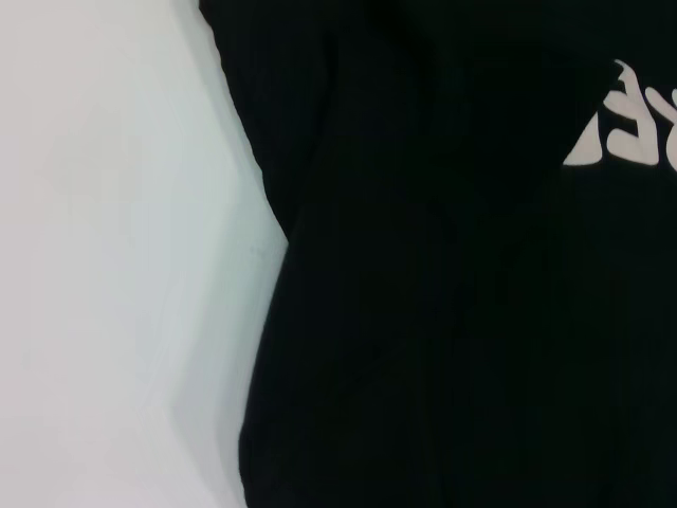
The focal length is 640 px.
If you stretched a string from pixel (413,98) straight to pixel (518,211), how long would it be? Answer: 0.060 meters
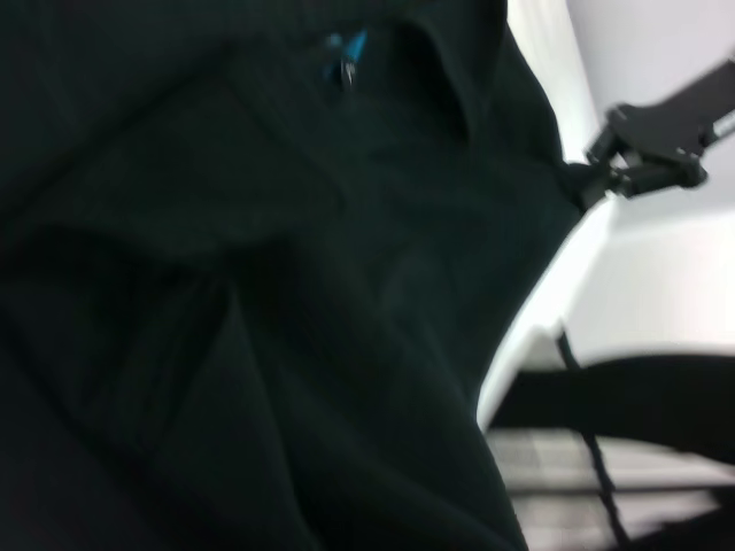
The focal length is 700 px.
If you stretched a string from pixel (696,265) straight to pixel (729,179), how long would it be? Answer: 0.140 meters
